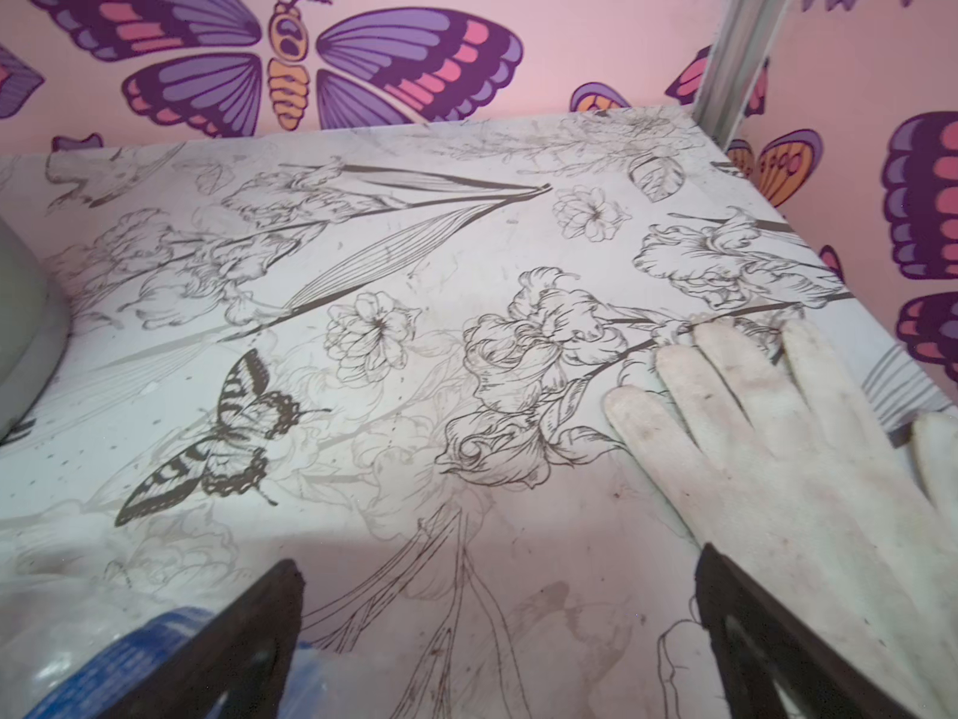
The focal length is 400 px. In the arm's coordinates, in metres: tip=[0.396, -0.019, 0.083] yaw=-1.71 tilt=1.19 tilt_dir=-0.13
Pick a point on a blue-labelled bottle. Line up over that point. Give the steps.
Blue-labelled bottle: at (97, 667)
Spot straight below the gripper: (505, 638)
Offset right in the picture ~ -0.099 m
Offset up in the picture ~ -0.015 m
Picture right, in the arm's axes = (cos(yaw), sin(yaw)) = (cos(-1.71), sin(-1.71)) = (-0.139, -0.990)
Picture up, in the arm's axes = (-sin(yaw), cos(yaw)) = (0.990, -0.139)
Move = offset right * picture right + offset up * picture up = -0.099 * (-0.139, -0.990) + (-0.015) * (0.990, -0.139) = (-0.001, 0.100) m
Target = tip + move = (0.396, -0.019) + (-0.001, 0.100) = (0.395, 0.081) m
Distance to move = sqrt((-0.001)**2 + 0.100**2) = 0.100 m
Already lined up (within 0.02 m)? 0.100 >= 0.02, so no
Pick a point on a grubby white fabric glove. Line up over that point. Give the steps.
Grubby white fabric glove: at (807, 467)
Spot straight below the gripper: (505, 638)
Offset right in the picture ~ 0.137 m
Offset up in the picture ~ 0.061 m
Picture right, in the arm's axes = (cos(yaw), sin(yaw)) = (cos(-1.71), sin(-1.71)) = (-0.139, -0.990)
Picture up, in the arm's axes = (-sin(yaw), cos(yaw)) = (0.990, -0.139)
Move = offset right * picture right + offset up * picture up = 0.137 * (-0.139, -0.990) + 0.061 * (0.990, -0.139) = (0.041, -0.144) m
Target = tip + move = (0.396, -0.019) + (0.041, -0.144) = (0.437, -0.163) m
Distance to move = sqrt(0.041**2 + (-0.144)**2) = 0.150 m
Already lined up (within 0.02 m)? 0.150 >= 0.02, so no
